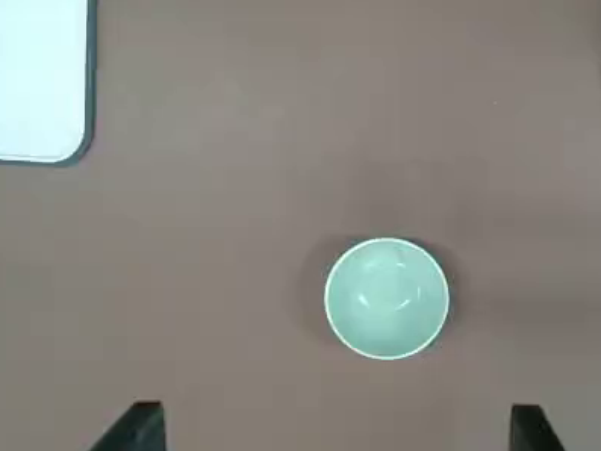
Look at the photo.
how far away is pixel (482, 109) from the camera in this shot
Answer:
0.586 metres
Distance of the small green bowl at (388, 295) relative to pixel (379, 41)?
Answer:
0.263 metres
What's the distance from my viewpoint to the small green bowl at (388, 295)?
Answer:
0.610 metres
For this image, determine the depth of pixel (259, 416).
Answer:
0.653 metres
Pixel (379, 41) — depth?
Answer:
0.594 metres
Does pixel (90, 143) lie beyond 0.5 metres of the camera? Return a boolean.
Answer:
true
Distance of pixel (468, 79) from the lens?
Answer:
0.585 metres
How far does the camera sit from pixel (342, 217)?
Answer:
0.618 metres
